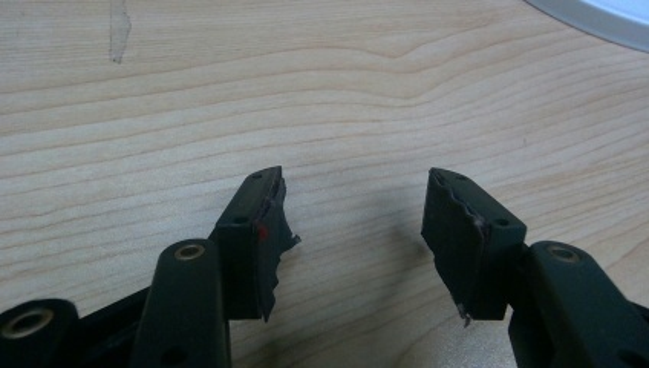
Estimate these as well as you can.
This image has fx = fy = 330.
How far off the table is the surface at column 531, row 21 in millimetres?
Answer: ~0mm
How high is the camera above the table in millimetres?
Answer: ~108mm
